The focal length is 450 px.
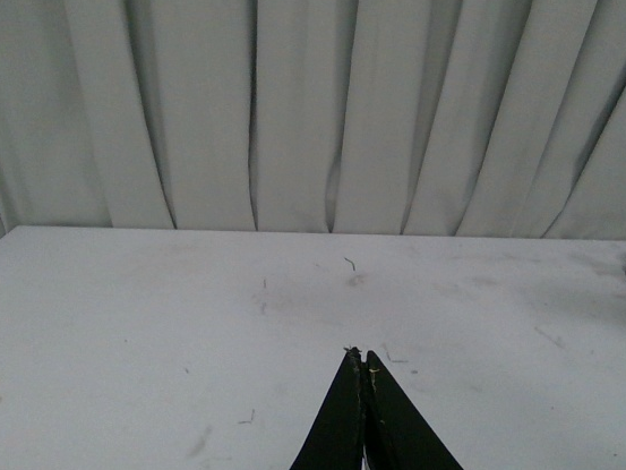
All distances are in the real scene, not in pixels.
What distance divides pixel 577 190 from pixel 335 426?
702mm

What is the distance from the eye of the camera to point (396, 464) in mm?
66

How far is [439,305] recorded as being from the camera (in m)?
0.556

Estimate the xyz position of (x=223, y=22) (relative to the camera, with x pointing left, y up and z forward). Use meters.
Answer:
(0.101, 0.241, 0.520)

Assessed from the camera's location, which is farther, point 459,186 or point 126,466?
point 459,186

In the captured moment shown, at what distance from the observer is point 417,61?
21.41 inches

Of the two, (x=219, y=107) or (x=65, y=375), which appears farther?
(x=219, y=107)

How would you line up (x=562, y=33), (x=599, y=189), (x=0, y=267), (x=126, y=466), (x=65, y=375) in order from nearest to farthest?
(x=126, y=466)
(x=65, y=375)
(x=562, y=33)
(x=0, y=267)
(x=599, y=189)

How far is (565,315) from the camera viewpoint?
54.7cm

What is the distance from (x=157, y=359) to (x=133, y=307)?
10.0 cm

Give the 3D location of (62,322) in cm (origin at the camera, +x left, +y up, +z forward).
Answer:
(28.2, -9.8, 50.3)

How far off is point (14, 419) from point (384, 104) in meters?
0.513

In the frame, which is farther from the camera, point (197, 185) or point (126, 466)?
point (197, 185)

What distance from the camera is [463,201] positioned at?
67.0 centimetres

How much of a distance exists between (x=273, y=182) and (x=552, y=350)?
409mm

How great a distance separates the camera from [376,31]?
1.715 ft

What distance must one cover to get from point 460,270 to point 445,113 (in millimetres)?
212

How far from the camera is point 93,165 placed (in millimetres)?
628

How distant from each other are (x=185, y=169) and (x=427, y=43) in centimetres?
35.1

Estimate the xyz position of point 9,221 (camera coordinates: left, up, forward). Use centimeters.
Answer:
(45.4, 2.0, 67.2)

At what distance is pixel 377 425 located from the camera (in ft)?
0.248

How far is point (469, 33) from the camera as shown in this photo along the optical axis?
52.8cm

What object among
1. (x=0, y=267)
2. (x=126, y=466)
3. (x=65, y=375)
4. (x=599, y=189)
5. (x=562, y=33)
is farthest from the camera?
(x=599, y=189)
